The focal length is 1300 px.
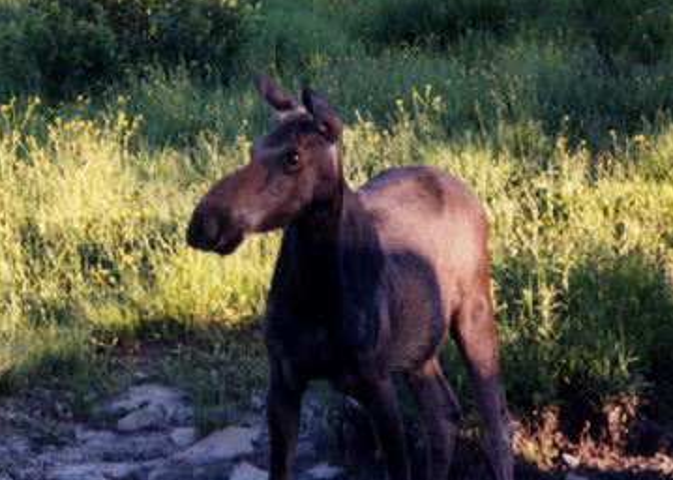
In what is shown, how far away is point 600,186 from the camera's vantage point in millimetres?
10023

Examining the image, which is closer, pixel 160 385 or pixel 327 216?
pixel 327 216

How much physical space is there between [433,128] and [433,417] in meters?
6.31

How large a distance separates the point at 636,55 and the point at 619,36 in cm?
78

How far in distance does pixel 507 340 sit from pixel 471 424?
0.58 meters

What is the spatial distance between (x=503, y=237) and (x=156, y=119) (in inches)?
213

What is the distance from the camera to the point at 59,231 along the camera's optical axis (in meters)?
9.84

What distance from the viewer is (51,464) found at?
704 centimetres

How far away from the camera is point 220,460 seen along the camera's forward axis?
7.20 meters

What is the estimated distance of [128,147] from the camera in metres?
12.1

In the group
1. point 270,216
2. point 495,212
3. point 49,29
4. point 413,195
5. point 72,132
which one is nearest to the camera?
point 270,216

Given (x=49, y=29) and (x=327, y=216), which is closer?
(x=327, y=216)

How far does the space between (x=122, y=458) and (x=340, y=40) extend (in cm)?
1014

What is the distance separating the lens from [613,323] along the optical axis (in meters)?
7.60

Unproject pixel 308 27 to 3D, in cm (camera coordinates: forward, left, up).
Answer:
(1702, 37, 280)

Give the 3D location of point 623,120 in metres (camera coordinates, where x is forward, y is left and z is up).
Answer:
(12.34, -2.67, 1.12)

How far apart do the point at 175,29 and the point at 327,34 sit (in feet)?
7.60

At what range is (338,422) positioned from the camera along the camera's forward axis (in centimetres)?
734

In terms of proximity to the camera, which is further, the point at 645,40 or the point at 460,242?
the point at 645,40

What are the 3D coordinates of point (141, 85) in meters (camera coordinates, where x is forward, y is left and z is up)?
(14.25, 2.16, 1.72)

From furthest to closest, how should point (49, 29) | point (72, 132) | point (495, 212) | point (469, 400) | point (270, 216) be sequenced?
point (49, 29) > point (72, 132) > point (495, 212) > point (469, 400) > point (270, 216)

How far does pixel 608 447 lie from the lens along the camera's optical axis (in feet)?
23.3

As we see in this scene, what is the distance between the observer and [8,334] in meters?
8.15
